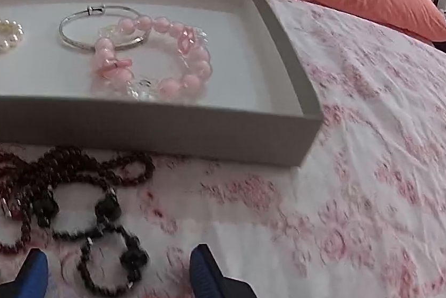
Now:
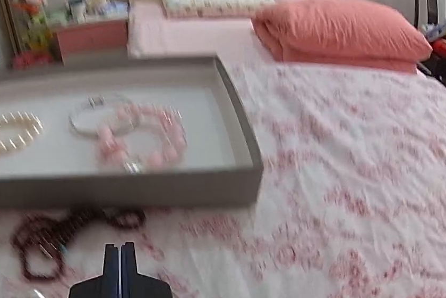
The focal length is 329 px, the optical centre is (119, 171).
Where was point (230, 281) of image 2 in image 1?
[265, 275]
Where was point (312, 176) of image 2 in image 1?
[361, 142]
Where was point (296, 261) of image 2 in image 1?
[345, 255]
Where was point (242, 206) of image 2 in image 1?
[284, 168]
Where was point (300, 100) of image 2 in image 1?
[340, 48]
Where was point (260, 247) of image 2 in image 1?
[304, 229]
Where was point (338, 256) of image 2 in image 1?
[390, 254]
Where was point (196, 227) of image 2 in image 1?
[222, 190]
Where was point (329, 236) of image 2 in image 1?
[382, 226]
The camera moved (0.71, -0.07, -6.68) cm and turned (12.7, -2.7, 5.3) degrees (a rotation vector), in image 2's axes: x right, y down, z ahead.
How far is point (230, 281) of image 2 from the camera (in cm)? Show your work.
Same point in image 1: (265, 275)
Lens distortion: too large to triangulate
Depth ≈ 17.2 cm
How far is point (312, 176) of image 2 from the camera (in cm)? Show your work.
Same point in image 1: (361, 142)
Lens distortion: too large to triangulate
Depth ≈ 22.5 cm
